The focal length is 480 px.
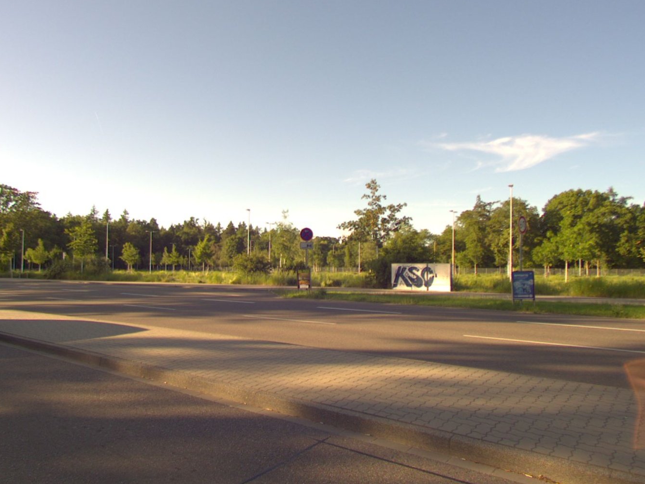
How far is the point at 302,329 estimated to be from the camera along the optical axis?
10595mm

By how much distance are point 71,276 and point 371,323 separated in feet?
134

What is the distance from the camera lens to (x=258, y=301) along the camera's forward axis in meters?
19.5

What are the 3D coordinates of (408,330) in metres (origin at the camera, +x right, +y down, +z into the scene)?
(1.83, 1.86, 10.69)

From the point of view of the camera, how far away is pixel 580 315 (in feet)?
49.3

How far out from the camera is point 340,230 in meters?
29.6

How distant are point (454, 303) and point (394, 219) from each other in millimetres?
10593

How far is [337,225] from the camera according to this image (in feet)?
96.9

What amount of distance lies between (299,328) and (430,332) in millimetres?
2766

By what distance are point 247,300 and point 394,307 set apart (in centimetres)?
628

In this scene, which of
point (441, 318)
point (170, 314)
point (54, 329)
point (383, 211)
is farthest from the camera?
point (383, 211)

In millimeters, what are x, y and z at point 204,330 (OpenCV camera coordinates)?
(-2585, 1862, 10253)

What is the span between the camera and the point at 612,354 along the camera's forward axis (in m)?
7.90

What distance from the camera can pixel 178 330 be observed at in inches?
378

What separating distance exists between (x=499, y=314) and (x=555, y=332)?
189 inches

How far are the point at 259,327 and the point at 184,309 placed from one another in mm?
5713

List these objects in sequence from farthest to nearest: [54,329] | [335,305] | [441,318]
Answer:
[335,305]
[441,318]
[54,329]

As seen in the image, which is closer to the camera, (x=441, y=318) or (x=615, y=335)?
(x=615, y=335)

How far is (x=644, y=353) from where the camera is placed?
26.8 feet

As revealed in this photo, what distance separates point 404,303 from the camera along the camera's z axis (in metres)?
18.3

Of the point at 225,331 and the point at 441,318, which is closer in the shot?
the point at 225,331

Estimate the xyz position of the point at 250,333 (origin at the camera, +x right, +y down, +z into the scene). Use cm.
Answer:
(-149, 184, 988)

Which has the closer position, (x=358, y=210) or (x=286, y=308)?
(x=286, y=308)
